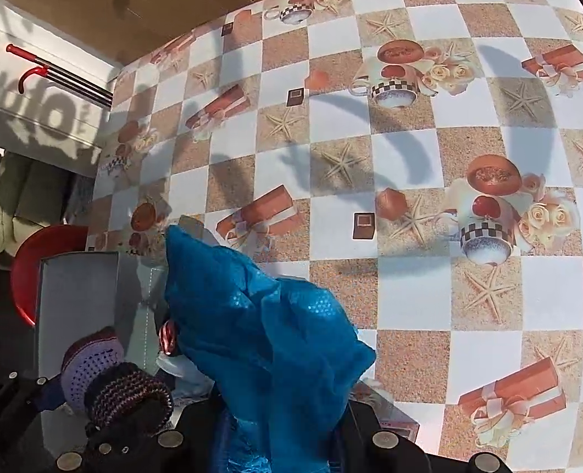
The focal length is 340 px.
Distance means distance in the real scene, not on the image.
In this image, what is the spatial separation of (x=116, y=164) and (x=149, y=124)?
0.287 ft

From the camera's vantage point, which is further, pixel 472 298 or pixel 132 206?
pixel 132 206

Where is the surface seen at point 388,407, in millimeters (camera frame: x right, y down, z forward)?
(88, 148, 263)

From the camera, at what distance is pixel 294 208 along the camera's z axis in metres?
0.346

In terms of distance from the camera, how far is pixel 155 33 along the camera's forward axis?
731 mm

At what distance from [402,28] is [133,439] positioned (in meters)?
0.468

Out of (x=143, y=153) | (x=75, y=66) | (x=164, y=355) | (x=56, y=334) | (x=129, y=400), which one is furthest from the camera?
(x=75, y=66)

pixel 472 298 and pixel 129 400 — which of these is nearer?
pixel 129 400

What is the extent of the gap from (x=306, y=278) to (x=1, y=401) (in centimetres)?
28.0

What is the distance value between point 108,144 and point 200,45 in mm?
234

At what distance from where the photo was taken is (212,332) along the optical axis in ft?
0.326

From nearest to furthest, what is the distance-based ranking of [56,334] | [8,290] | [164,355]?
[164,355] < [56,334] < [8,290]

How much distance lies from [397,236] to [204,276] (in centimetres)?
22.8

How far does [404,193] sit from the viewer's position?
30.1 centimetres

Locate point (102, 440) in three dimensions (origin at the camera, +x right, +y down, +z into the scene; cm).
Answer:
(-10.2, 10.6, 13.6)

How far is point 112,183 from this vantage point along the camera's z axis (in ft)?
1.626

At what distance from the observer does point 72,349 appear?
7.02 inches

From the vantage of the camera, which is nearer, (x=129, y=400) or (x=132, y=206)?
(x=129, y=400)

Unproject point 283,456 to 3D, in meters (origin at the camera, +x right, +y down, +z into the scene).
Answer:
(-0.002, 0.063, 0.083)

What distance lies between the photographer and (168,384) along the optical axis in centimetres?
33.9

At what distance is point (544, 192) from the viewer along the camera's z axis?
245 millimetres

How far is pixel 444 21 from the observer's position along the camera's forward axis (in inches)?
12.48

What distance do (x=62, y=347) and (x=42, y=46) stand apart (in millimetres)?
1075
